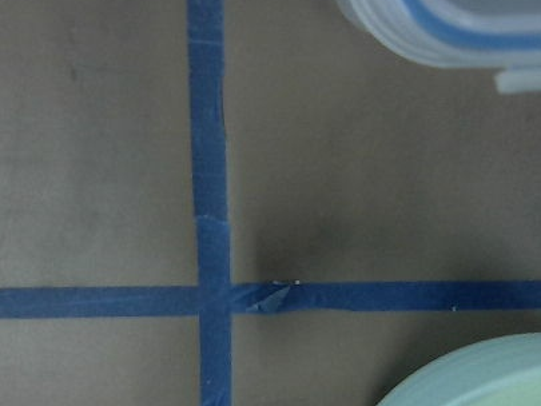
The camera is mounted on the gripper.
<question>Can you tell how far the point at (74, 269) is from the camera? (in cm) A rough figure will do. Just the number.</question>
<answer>19</answer>
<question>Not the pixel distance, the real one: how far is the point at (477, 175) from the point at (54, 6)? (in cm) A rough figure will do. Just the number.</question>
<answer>13</answer>
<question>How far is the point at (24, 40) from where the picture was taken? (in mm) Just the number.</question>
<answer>174</answer>
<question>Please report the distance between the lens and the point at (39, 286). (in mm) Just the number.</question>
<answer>190</answer>
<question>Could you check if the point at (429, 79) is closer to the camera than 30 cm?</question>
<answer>yep</answer>
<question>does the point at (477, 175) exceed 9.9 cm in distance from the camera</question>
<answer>yep</answer>
